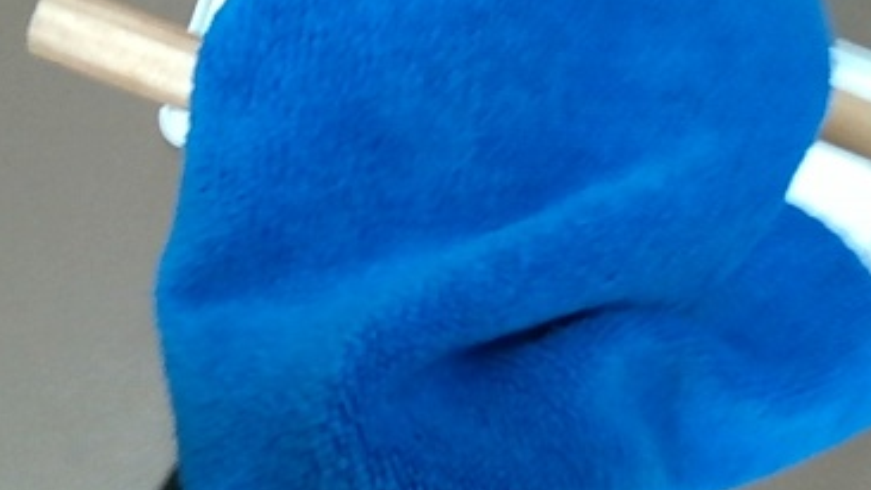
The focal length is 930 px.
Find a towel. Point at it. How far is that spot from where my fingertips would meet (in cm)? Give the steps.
Where the fingertips would meet: at (363, 487), depth ≈ 16.4 cm
Towel: at (484, 248), depth ≈ 13.3 cm
Forward = object depth − fingertip depth = 13.3 − 16.4 = -3.1 cm
Right of the fingertips ≈ 1.9 cm
Down from the fingertips ≈ -4.6 cm
Total distance = √(forward² + right² + down²) = √((-3.1)² + 1.9² + (-4.6)²) = 5.9 cm
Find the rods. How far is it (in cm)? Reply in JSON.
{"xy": [108, 41], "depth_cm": 16.0}
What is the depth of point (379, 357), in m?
0.12
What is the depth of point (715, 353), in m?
0.14
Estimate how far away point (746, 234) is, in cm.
14.4
